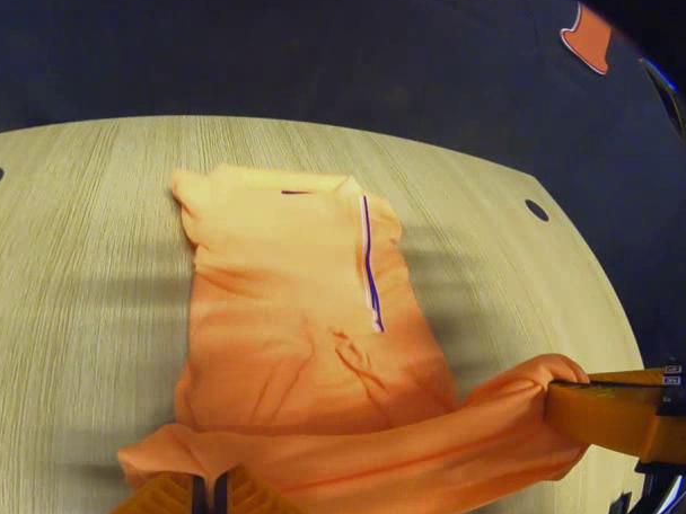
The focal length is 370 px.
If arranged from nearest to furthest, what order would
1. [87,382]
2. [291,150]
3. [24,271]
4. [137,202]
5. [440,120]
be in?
1. [87,382]
2. [24,271]
3. [137,202]
4. [291,150]
5. [440,120]

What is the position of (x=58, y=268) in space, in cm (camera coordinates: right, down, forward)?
(-23.3, 0.2, 23.3)

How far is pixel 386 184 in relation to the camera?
478 millimetres

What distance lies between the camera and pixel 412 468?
0.493 feet

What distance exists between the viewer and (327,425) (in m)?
0.211

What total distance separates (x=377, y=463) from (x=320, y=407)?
0.083 meters

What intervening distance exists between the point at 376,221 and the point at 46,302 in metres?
0.314

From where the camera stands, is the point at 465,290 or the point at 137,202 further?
the point at 465,290

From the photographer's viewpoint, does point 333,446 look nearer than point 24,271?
Yes

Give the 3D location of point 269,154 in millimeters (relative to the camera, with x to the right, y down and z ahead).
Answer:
(-86, -152, 448)

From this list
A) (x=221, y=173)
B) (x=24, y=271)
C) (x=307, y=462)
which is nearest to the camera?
(x=307, y=462)

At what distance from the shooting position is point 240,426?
0.190 meters

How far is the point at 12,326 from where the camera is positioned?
181 mm

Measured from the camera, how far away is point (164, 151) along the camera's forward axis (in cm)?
39.5

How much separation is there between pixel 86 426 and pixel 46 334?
90 mm

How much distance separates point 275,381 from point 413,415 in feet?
0.348

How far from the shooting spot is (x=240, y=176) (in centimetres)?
37.5

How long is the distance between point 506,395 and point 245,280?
20.6cm

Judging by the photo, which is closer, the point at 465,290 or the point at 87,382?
the point at 87,382

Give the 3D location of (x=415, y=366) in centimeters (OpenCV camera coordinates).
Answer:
(6.1, 9.2, 26.8)

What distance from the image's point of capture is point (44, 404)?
0.504 ft

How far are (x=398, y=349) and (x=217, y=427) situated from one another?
0.497 feet

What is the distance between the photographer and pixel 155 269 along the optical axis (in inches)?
10.39
